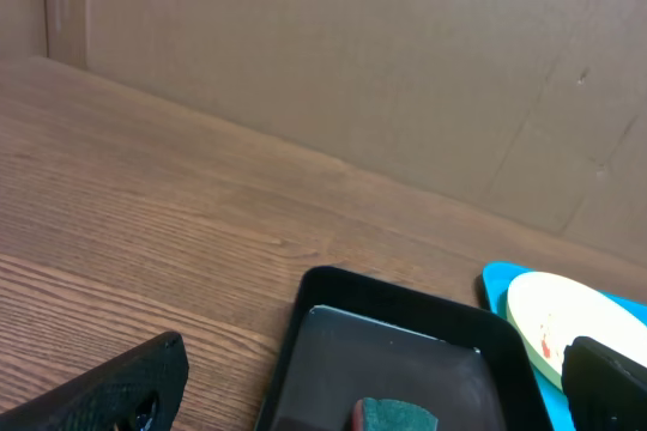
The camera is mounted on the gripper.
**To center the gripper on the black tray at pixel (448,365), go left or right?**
Right.

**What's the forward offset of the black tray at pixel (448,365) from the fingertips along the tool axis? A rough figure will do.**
17 centimeters.

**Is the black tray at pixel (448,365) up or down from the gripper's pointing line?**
Down.

